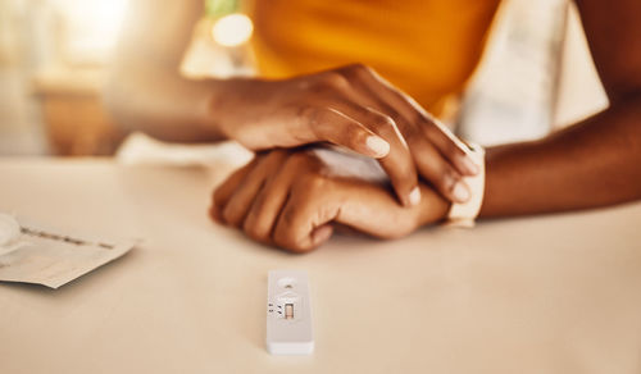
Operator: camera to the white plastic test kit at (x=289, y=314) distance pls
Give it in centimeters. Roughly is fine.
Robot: 35 cm
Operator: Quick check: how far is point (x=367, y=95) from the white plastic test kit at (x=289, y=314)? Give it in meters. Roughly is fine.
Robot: 0.14 m
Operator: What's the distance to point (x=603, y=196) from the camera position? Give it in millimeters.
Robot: 458 mm
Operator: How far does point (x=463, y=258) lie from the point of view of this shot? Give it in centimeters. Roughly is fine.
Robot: 42 cm
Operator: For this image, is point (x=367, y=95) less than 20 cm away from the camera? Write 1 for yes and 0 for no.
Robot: 0
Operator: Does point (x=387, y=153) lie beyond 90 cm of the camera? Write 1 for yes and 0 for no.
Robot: 0
